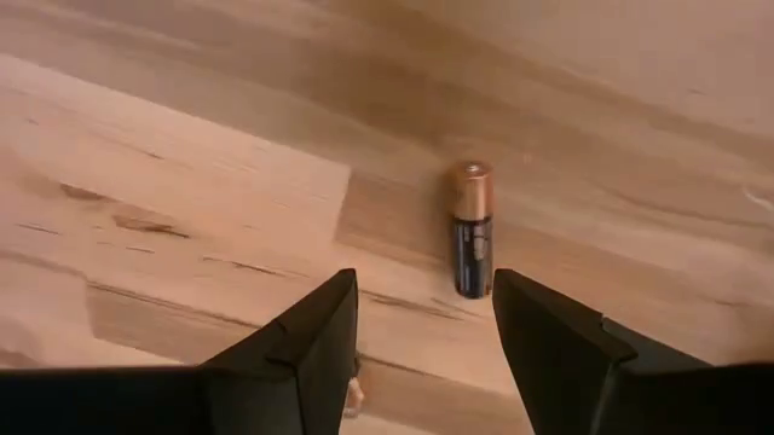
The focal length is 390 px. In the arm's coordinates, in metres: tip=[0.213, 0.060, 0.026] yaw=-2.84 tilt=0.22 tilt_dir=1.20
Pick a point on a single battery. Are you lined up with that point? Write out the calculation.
Single battery: pixel (469, 245)
Going straight down, the gripper lands at: (438, 216)
Gap right in the image ≈ 0.012 m
Gap up in the image ≈ -0.007 m
Image right, in the arm's axes = (cos(yaw), sin(yaw)) = (cos(-2.84), sin(-2.84)) = (-0.955, -0.297)
Image up, in the arm's axes = (-sin(yaw), cos(yaw)) = (0.297, -0.955)
Move = gap right · image right + gap up · image up = 0.012 · (-0.955, -0.297) + (-0.007) · (0.297, -0.955) = (-0.014, 0.003) m
New position = tip + move = (0.213, 0.060) + (-0.014, 0.003) = (0.199, 0.063) m
Distance to move = √((-0.014)² + 0.003²) = 0.014 m
Lined up (within 0.02 m)? 0.014 < 0.02, so yes
